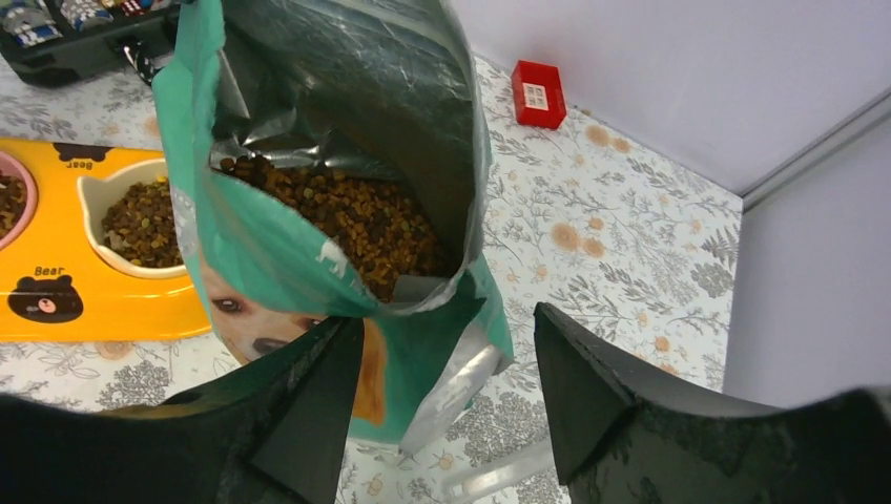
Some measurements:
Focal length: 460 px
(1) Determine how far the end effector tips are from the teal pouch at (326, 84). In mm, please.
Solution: 119
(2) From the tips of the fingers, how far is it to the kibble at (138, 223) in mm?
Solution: 390
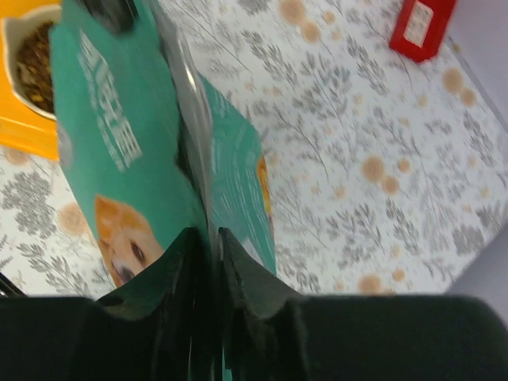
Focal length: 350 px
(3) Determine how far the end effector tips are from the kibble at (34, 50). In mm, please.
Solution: 350
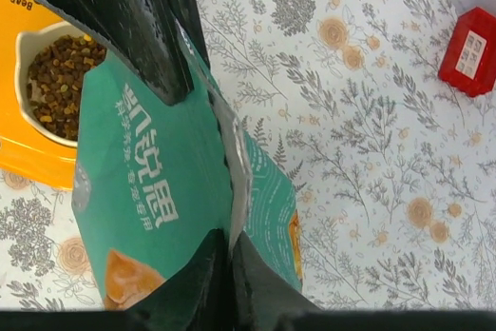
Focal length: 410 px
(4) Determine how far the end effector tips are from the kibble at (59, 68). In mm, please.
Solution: 341
